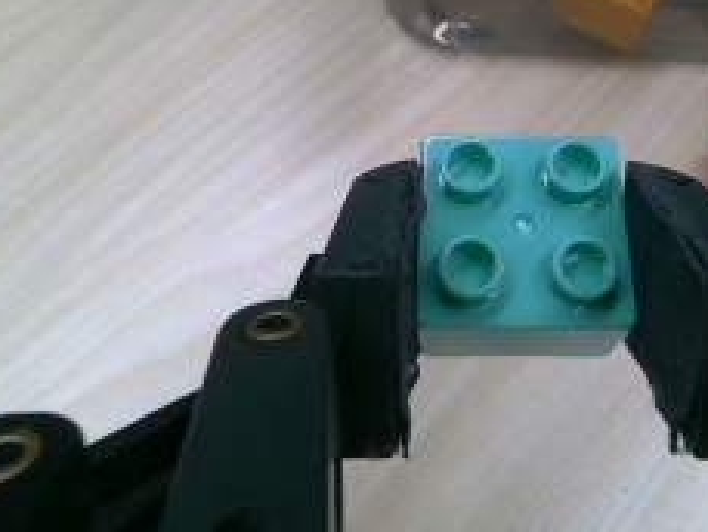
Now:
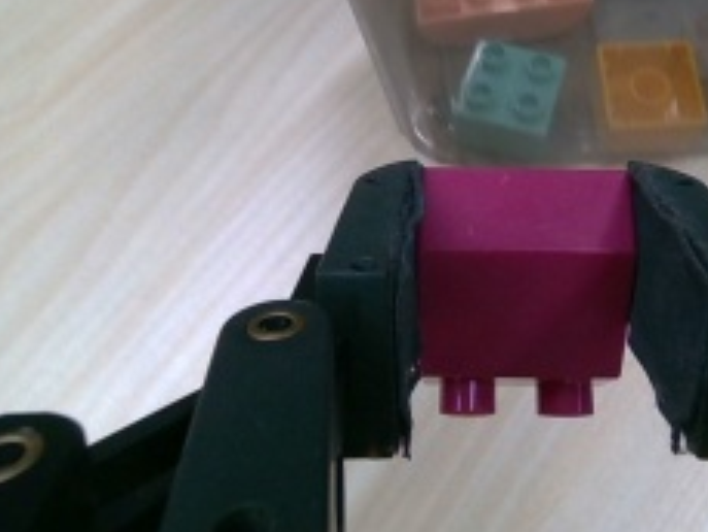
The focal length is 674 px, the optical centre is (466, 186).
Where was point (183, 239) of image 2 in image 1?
[153, 91]
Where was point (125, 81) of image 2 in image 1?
out of view
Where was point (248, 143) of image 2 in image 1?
[230, 11]
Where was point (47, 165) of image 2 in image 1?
[14, 9]
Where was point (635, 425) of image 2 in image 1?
hidden
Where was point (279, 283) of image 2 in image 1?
[250, 139]
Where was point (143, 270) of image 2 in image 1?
[106, 115]
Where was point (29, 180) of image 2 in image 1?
out of view
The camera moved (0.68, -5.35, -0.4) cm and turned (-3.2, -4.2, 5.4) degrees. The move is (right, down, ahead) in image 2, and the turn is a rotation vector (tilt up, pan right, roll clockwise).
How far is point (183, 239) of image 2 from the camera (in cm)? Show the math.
Match in image 1: (153, 91)
Lens distortion: small
Corrected for the turn = (153, 91) rotated by (3.2, 4.2, -5.4) degrees = (200, 83)
Shift in y = 83 - 239 = -156 px
Pixels from centre = 83 - 186 = -103 px
Depth = (focal length * move down - pixels from centre * move ahead) / shift = (674 * (-5.35) - (-103) * (-0.4)) / (-156) = (-3605.9 - 41.2) / (-156) = -3647.1 / (-156) = 23.4 cm
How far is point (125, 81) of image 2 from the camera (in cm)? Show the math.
Match in image 1: out of view, so can't triangulate
Estimated depth ≈ 26.2 cm
